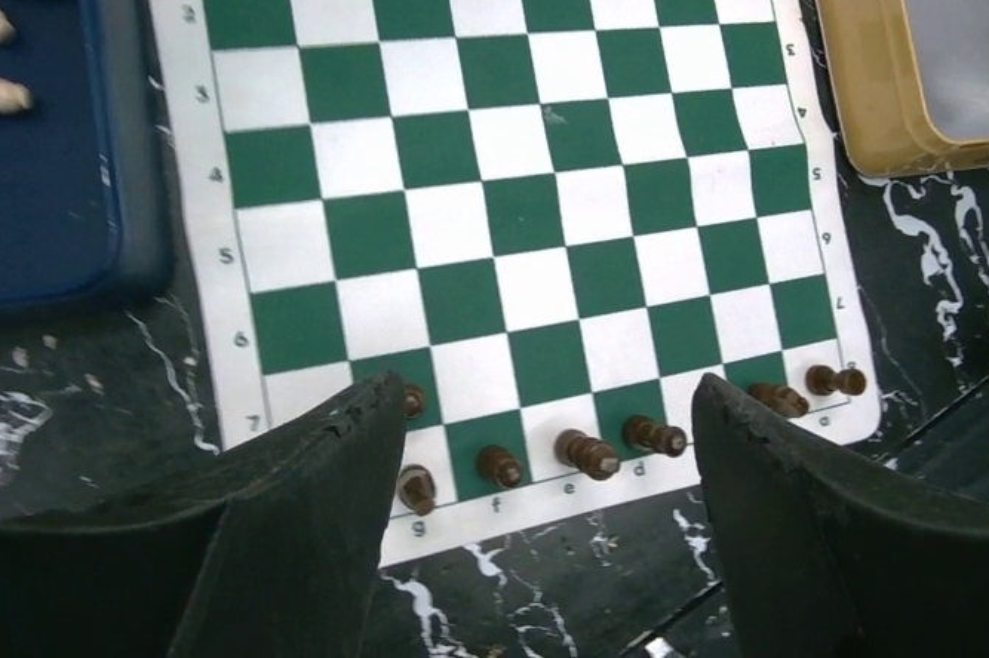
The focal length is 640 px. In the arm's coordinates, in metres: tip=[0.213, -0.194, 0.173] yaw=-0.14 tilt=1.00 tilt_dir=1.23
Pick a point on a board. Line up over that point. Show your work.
Board: pixel (509, 183)
Going straight down, the gripper lands at: (451, 376)
Offset right in the image ≈ 0.026 m
Offset up in the image ≈ 0.094 m
Image right, in the arm's axes = (cos(yaw), sin(yaw)) = (cos(-0.14), sin(-0.14)) = (0.990, -0.140)
Image up, in the arm's axes = (-sin(yaw), cos(yaw)) = (0.140, 0.990)
Move = offset right × image right + offset up × image up = 0.026 × (0.990, -0.140) + 0.094 × (0.140, 0.990) = (0.039, 0.089) m
New position = tip + move = (0.213, -0.194) + (0.039, 0.089) = (0.252, -0.105) m
Length of the move = √(0.039² + 0.089²) = 0.097 m
Lined up to begin with (within 0.02 m)? 0.097 ≥ 0.02, so no
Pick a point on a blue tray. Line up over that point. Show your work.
Blue tray: pixel (55, 221)
Going straight down, the gripper lands at: (451, 376)
Offset right in the image ≈ -0.164 m
Offset up in the image ≈ 0.064 m
Image right, in the arm's axes = (cos(yaw), sin(yaw)) = (cos(-0.14), sin(-0.14)) = (0.990, -0.140)
Image up, in the arm's axes = (-sin(yaw), cos(yaw)) = (0.140, 0.990)
Move = offset right × image right + offset up × image up = -0.164 × (0.990, -0.140) + 0.064 × (0.140, 0.990) = (-0.153, 0.086) m
New position = tip + move = (0.213, -0.194) + (-0.153, 0.086) = (0.060, -0.108) m
Length of the move = √((-0.153)² + 0.086²) = 0.176 m
Lined up to begin with (within 0.02 m)? 0.176 ≥ 0.02, so no
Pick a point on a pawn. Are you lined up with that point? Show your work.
Pawn: pixel (823, 380)
Going straight down, the gripper lands at: (451, 376)
Offset right in the image ≈ 0.196 m
Offset up in the image ≈ -0.003 m
Image right, in the arm's axes = (cos(yaw), sin(yaw)) = (cos(-0.14), sin(-0.14)) = (0.990, -0.140)
Image up, in the arm's axes = (-sin(yaw), cos(yaw)) = (0.140, 0.990)
Move = offset right × image right + offset up × image up = 0.196 × (0.990, -0.140) + (-0.003) × (0.140, 0.990) = (0.194, -0.030) m
New position = tip + move = (0.213, -0.194) + (0.194, -0.030) = (0.407, -0.224) m
Length of the move = √(0.194² + (-0.030)²) = 0.196 m
Lined up (within 0.02 m)? 0.196 ≥ 0.02, so no
